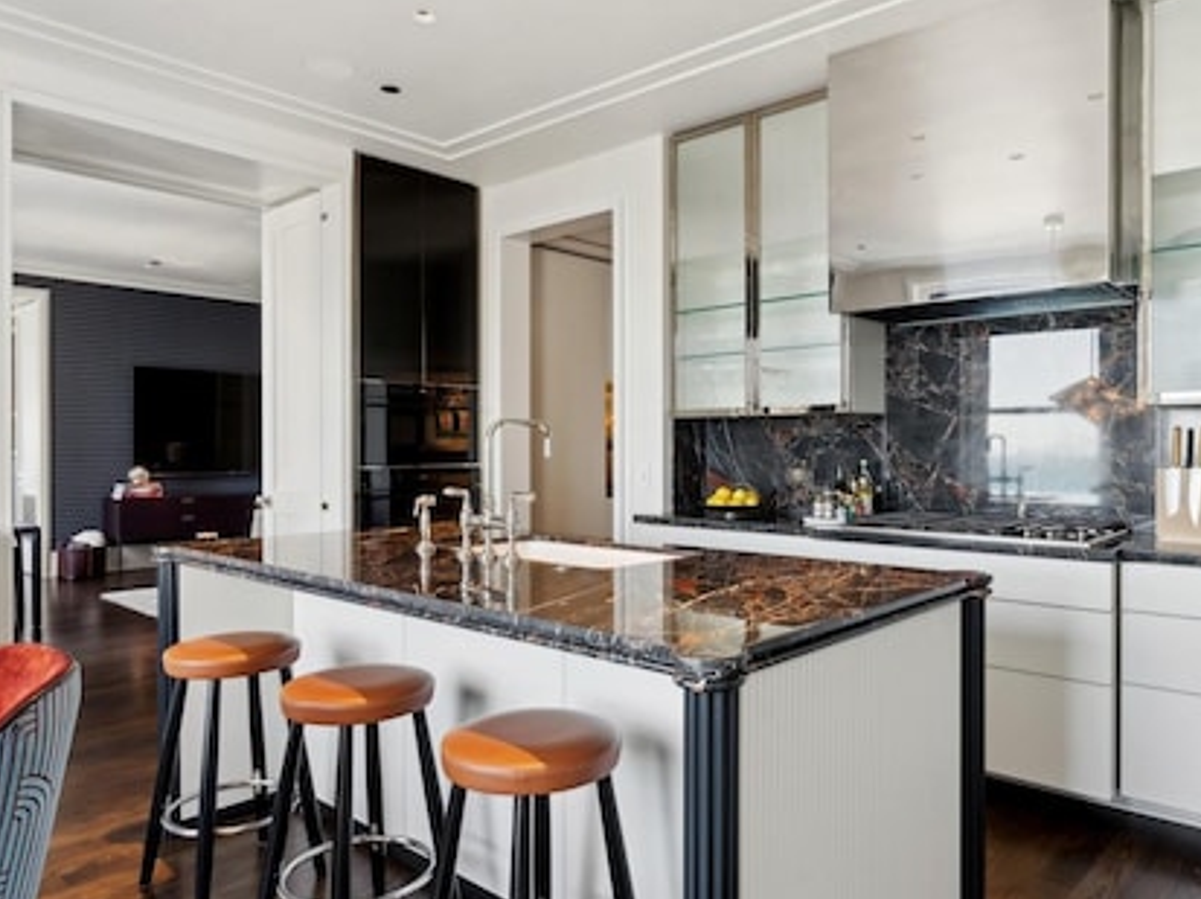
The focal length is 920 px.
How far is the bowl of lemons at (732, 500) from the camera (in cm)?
430.9
